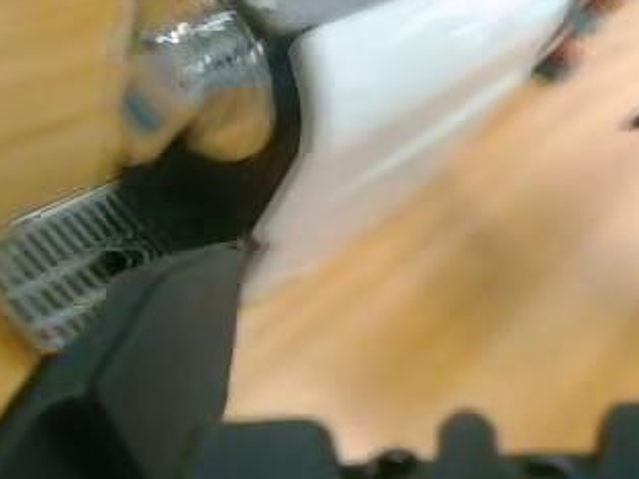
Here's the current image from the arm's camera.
> What depth does the camera see pixel (527, 45) at?
302 mm.
> In this picture, how far from the camera is pixel (615, 76)?
687 mm.
> Please tell me the depth of pixel (43, 186) as seen from the camera.
372 mm.
> Looking at this photo, what's the depth of pixel (35, 237)?
333 mm.
